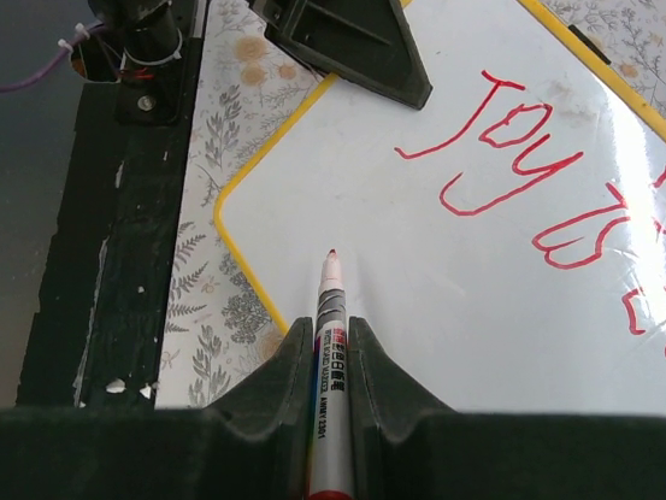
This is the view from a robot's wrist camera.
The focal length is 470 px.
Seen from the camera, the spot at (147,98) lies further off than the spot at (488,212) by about 0.300 m.
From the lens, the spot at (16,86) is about 0.542 m away.
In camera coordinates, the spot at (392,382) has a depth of 0.093 m.
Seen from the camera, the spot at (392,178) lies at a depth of 0.248 m.
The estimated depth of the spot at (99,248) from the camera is 0.467 m.
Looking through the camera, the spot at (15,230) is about 0.474 m away.
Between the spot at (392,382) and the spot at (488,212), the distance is 0.154 m.
